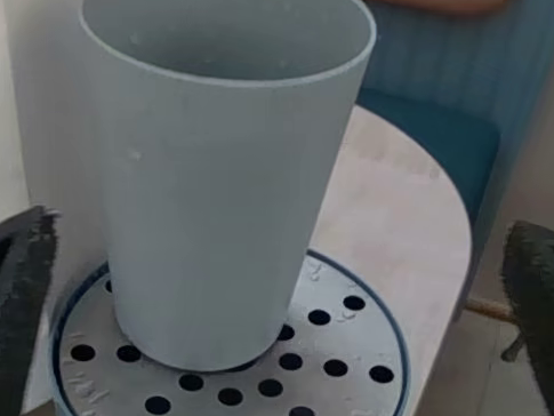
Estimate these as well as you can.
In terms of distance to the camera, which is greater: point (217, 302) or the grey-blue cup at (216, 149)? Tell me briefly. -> It's point (217, 302).
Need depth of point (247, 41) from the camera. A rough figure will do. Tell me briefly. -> 245mm or so.
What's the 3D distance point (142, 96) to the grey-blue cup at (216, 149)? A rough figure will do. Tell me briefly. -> Roughly 23mm in a straight line.
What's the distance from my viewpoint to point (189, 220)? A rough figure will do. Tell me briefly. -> It's about 205mm away.
